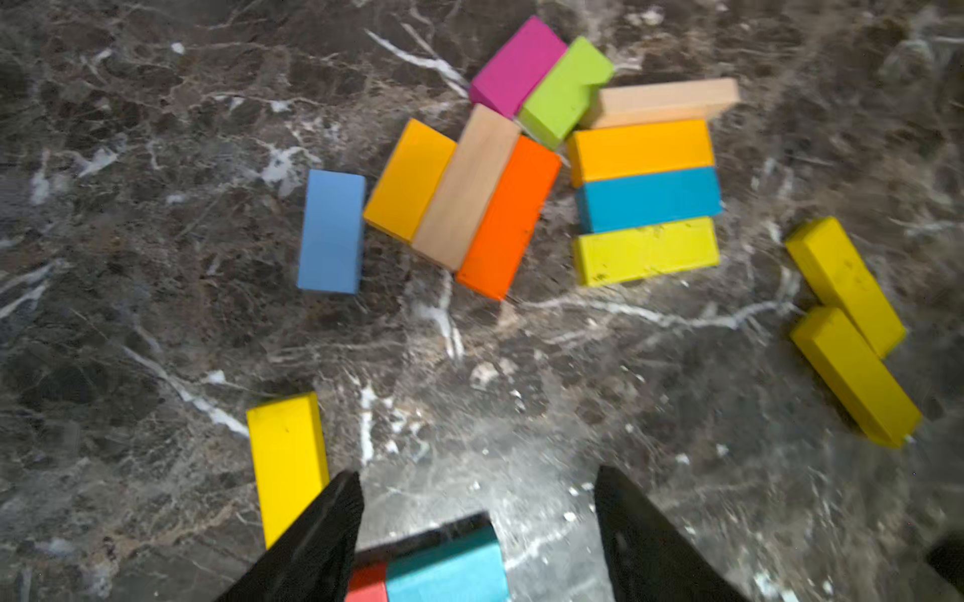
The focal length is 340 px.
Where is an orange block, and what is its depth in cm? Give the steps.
Pixel: (506, 227)
Edge pixels: (478, 292), (543, 146)
Span in pixels = sqrt((543 - 478)^2 + (292 - 146)^2) = 160 px
Real span ≈ 9.0 cm
Distance = focal length * real span / span in pixels = 340 * 9.0 / 160 = 19.1 cm
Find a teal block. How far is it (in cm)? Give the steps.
Pixel: (637, 201)
Edge pixels: (578, 209), (719, 189)
Span in pixels = sqrt((719 - 578)^2 + (209 - 189)^2) = 142 px
Real span ≈ 9.4 cm
Distance = focal length * real span / span in pixels = 340 * 9.4 / 142 = 22.5 cm
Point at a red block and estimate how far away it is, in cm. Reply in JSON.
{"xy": [373, 578], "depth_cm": 17.3}
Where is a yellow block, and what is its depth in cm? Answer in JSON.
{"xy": [289, 458], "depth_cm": 16.7}
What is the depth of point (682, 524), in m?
0.21
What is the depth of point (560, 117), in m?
0.20
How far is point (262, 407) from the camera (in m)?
0.17
